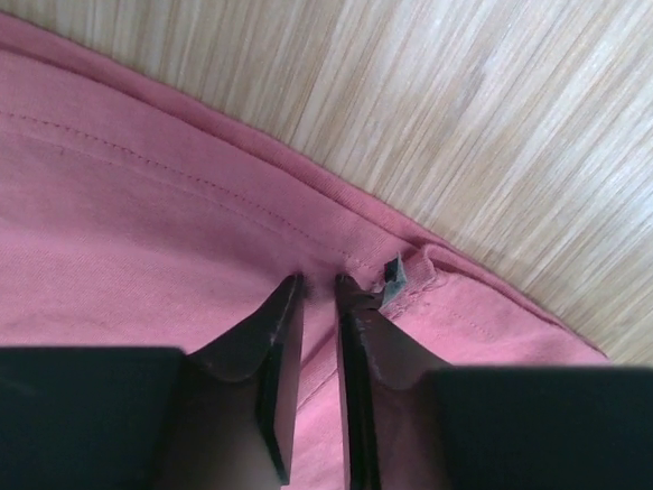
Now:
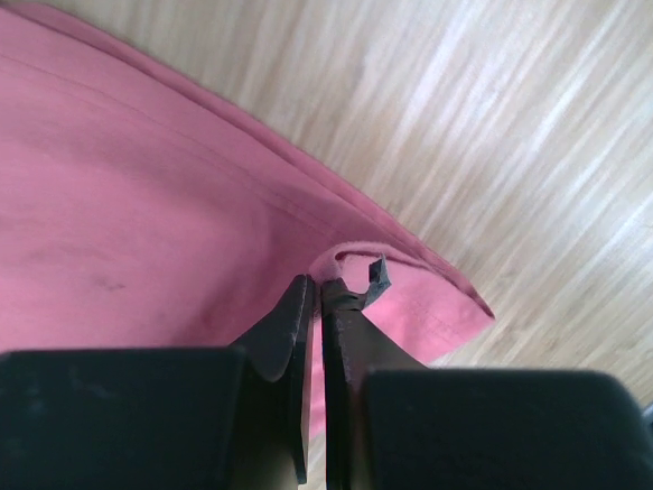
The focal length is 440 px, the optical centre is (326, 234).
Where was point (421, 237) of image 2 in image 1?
[525, 285]
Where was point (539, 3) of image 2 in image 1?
out of view
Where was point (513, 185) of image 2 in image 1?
out of view
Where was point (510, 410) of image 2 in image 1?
on the gripper
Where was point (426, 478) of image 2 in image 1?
on the gripper
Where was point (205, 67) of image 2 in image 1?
[254, 80]
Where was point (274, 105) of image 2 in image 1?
[351, 130]
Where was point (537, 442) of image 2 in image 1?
on the gripper
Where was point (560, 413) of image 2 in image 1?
on the gripper
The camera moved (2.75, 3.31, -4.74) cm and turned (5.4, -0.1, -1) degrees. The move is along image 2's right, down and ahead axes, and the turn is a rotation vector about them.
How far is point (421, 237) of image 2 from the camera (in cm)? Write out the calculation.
Match in image 1: (525, 285)
Lens distortion: small
Without the rotation = (525, 285) rotated by (-5.4, 0.1, 1) degrees = (528, 331)
Shift in x = 528 - 421 = 107 px
Pixels from centre = 528 - 326 = 202 px
Depth = (focal length * move right - pixels from centre * move ahead) / shift = (440 * 2.75 - 202 * (-4.74)) / 107 = (1210 - (-957.48)) / 107 = 2167.48 / 107 = 20.3 cm
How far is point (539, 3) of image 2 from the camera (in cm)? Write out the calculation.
Match in image 1: out of view, so can't triangulate
Depth by eye ≈ 15.4 cm
